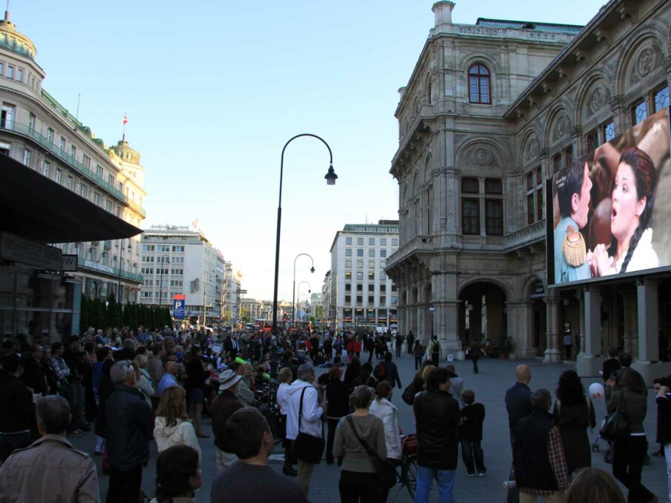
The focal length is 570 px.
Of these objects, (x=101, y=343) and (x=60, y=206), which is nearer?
(x=60, y=206)

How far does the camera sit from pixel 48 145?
150 ft

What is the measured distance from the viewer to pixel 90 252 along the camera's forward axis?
2310 inches

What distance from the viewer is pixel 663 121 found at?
1752 cm

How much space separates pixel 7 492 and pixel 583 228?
2202cm

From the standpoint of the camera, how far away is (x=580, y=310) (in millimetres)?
27243

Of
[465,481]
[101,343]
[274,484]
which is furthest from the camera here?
[101,343]

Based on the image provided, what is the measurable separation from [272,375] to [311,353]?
14270 mm

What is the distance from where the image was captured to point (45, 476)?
12.0 ft

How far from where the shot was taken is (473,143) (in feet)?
119

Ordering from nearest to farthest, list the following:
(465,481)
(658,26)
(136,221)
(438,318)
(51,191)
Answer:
(465,481) < (51,191) < (658,26) < (438,318) < (136,221)

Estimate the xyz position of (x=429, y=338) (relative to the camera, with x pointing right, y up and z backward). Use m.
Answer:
(6.43, -5.97, -38.76)

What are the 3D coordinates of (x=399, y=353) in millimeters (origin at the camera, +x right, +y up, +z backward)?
(4242, -6714, -37319)

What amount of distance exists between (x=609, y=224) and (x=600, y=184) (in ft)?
5.50

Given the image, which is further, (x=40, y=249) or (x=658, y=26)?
(x=658, y=26)

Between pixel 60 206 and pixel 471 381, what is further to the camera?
pixel 471 381

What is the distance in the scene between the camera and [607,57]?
24882mm

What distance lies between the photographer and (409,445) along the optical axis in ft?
23.7

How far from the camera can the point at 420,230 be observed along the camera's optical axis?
40.9m

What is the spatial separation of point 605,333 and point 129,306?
37009 mm

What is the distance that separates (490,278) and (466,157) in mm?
7846

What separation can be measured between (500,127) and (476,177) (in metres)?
3.56

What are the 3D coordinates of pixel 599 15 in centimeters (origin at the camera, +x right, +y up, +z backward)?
(1134, 1013, -2409)
